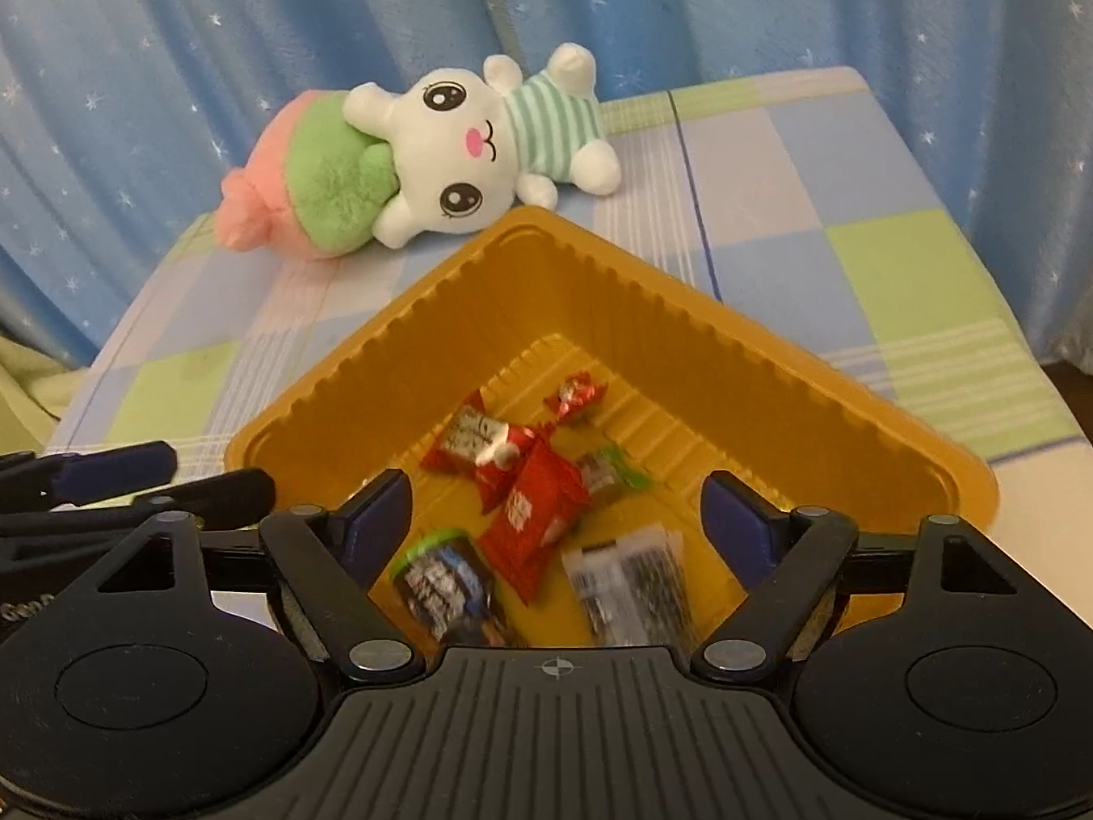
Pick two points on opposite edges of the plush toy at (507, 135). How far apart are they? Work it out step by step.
Actual size ≈ 15.2 cm
Edge pixels: (394, 163), (599, 114)
Apparent size = sqrt((599 - 394)^2 + (163 - 114)^2) = 211 px
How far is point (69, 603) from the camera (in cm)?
5.2
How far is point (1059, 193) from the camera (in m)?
0.524
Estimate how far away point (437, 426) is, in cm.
32.5
